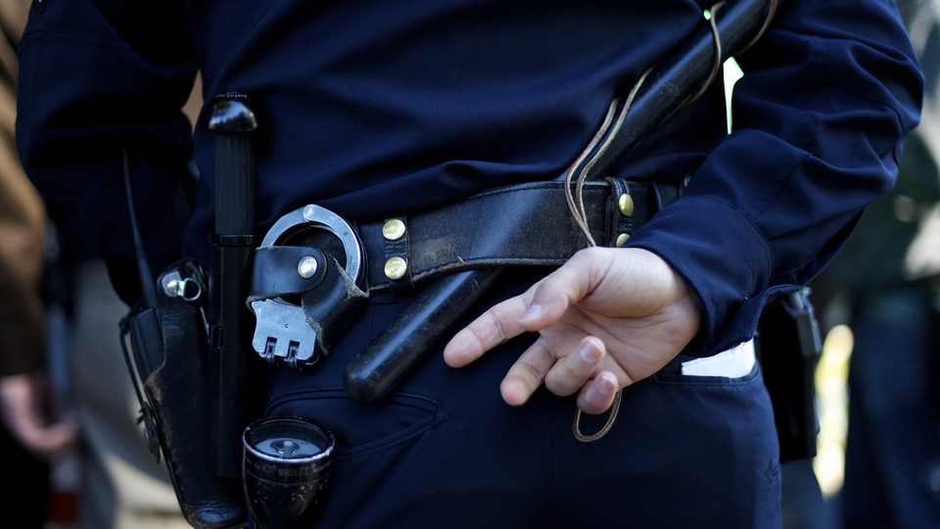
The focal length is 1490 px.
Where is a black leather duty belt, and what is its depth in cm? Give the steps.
Pixel: (418, 252)
Edge pixels: (248, 299), (680, 187)
Span in the image = √((680 - 248)² + (299 - 187)²) = 446 px
Real span ≈ 29.5 cm
Depth = focal length · real span / span in the image = 1490 · 29.5 / 446 = 98.6 cm
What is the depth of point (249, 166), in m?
1.02
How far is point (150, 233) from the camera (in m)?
1.21
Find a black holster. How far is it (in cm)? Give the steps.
Pixel: (791, 371)
Edge pixels: (785, 295), (797, 457)
Span in the image = √((797 - 785)² + (457 - 295)²) = 162 px
Real span ≈ 13.3 cm
Depth = focal length · real span / span in the image = 1490 · 13.3 / 162 = 122.3 cm
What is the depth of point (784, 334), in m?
1.21
